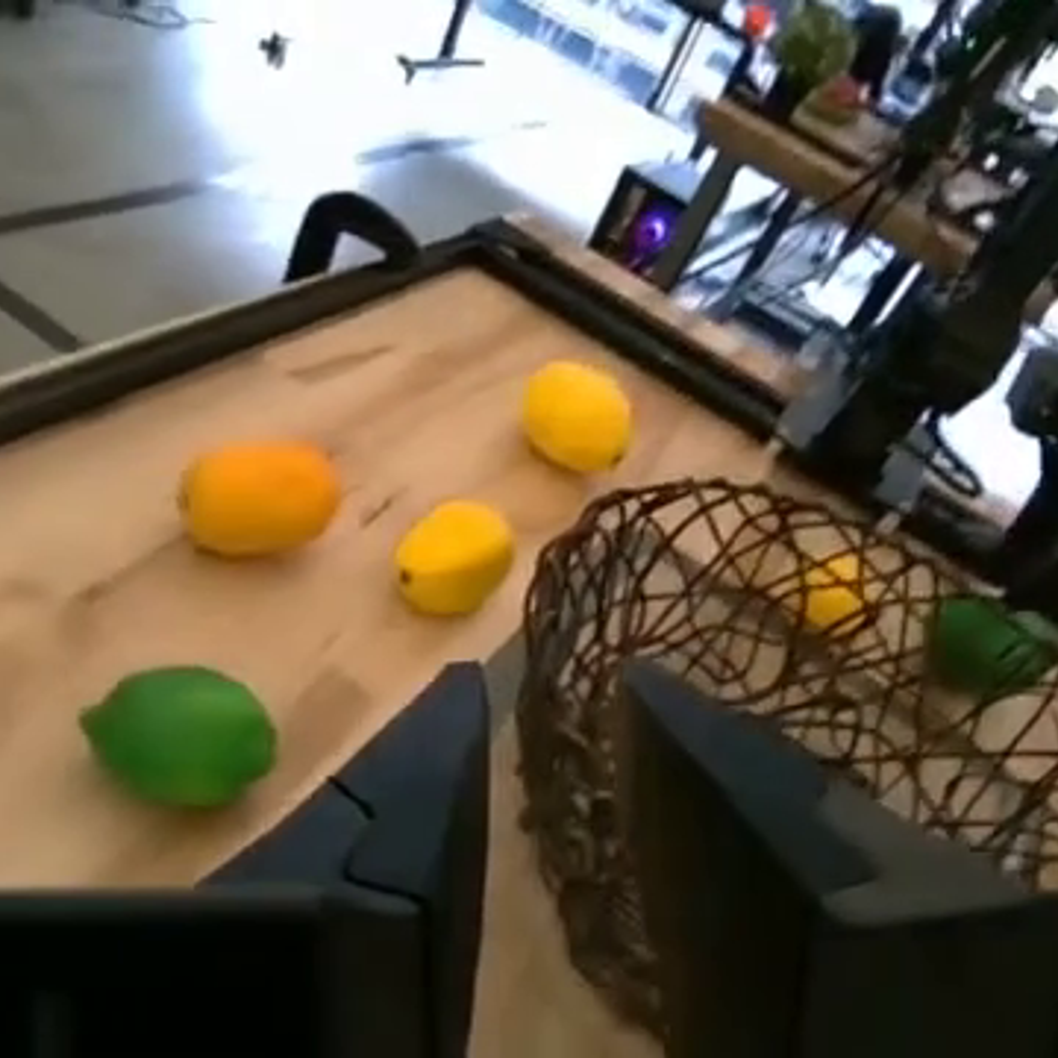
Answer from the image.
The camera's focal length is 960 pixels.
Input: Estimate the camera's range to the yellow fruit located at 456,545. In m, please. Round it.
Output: 0.48
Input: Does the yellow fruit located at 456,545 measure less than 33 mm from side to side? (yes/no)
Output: No
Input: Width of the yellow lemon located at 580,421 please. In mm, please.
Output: 69
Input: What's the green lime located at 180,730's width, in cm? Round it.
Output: 5
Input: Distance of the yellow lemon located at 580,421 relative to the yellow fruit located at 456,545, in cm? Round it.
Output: 18
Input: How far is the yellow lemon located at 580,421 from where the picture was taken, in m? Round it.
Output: 0.61
